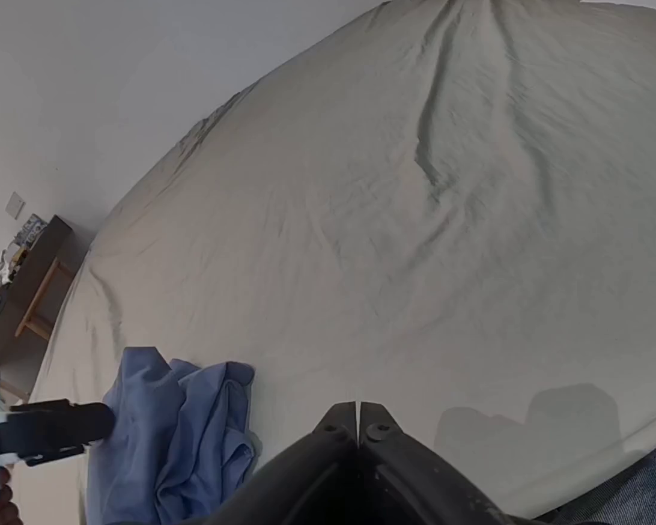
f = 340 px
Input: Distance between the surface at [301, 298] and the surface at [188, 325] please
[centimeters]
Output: 19.2 centimeters
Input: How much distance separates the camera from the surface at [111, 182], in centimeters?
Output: 148.6 centimeters
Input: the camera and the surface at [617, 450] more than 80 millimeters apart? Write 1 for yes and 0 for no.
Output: 1
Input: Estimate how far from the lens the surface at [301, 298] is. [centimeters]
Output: 32.8 centimeters
